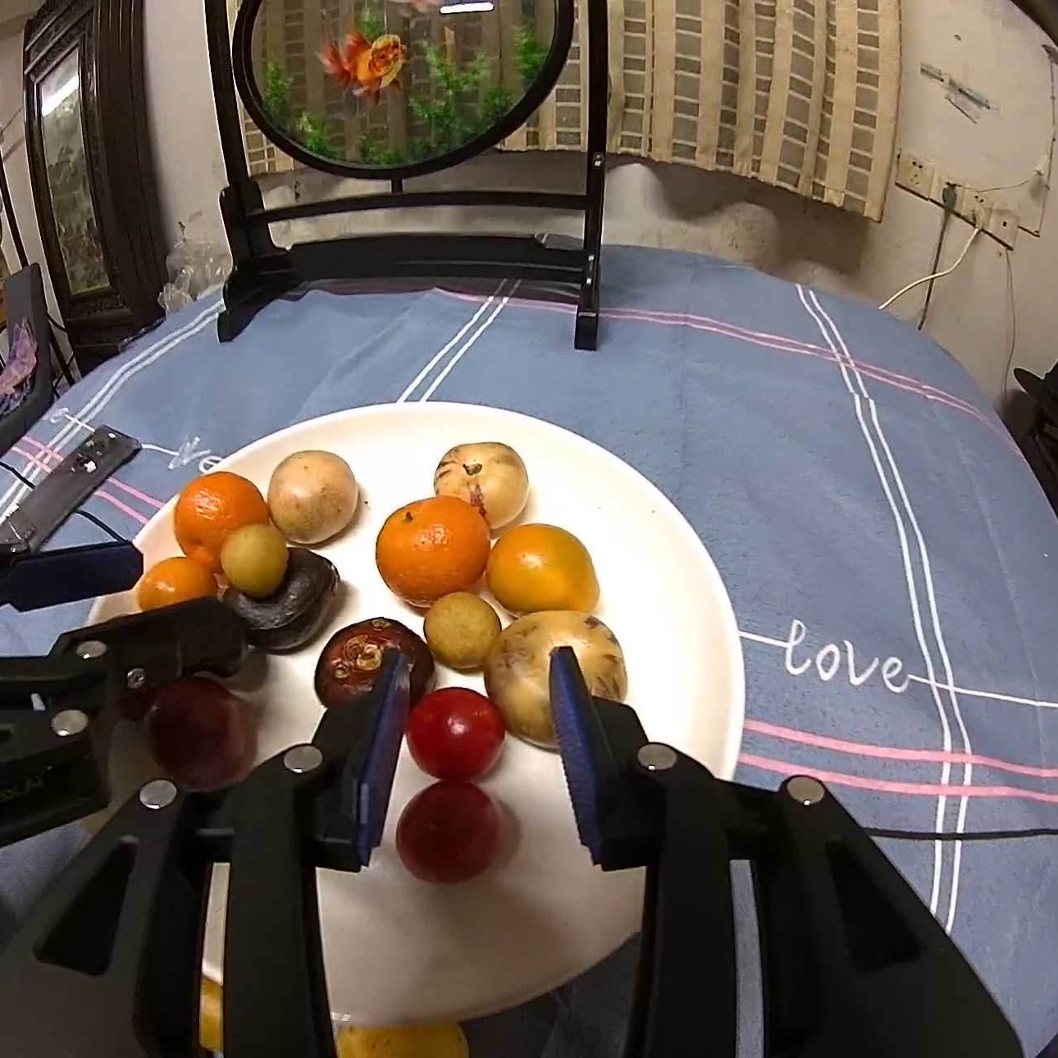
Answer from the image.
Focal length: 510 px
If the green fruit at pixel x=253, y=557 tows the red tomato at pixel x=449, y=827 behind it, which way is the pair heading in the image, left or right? left
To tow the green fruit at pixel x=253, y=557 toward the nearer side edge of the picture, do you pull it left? yes
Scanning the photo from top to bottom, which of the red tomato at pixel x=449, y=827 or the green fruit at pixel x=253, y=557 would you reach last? the red tomato
